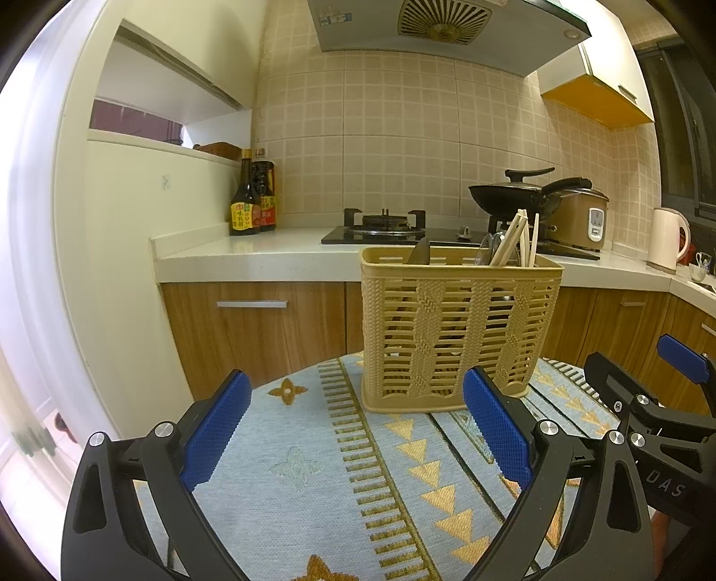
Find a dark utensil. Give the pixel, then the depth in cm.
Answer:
[420,252], 20.2 cm

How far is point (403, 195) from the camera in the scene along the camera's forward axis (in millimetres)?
976

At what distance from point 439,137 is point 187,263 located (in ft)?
3.12

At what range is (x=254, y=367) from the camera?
1.776ft

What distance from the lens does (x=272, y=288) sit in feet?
1.57

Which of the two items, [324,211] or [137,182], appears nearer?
[137,182]

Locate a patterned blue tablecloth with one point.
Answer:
(304,469)

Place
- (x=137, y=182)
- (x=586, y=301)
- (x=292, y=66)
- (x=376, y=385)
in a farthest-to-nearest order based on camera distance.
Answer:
(x=292, y=66)
(x=586, y=301)
(x=137, y=182)
(x=376, y=385)

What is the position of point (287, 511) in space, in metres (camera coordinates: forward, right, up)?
(0.148, -0.050, -0.154)

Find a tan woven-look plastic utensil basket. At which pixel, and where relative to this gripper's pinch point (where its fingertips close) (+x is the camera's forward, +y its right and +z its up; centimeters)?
(456, 330), offset (8.6, 8.1, 0.7)

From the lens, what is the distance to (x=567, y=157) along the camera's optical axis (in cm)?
87.6

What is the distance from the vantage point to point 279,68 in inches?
31.30

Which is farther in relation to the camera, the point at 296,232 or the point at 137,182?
the point at 296,232

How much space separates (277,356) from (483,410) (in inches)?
19.57

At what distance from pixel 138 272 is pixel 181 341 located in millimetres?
191

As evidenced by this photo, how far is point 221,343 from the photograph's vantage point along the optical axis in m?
0.52

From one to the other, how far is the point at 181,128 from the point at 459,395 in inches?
53.34

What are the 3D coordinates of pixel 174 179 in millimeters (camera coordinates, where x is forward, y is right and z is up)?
(490, -423, 272)

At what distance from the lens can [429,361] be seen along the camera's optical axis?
228 mm

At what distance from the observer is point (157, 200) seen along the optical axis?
442mm
